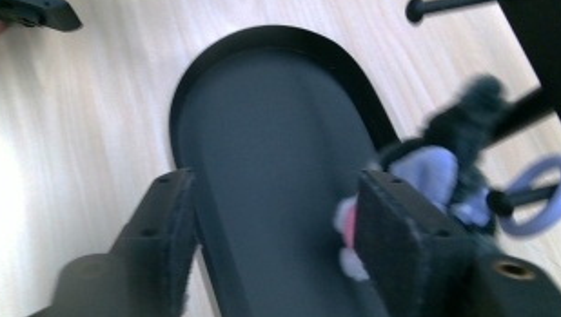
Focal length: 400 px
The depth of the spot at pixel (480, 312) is 6 cm.
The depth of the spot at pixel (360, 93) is 31 cm.
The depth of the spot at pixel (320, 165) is 31 cm.
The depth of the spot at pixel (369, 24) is 35 cm.
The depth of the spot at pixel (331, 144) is 31 cm.
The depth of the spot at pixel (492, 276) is 6 cm.
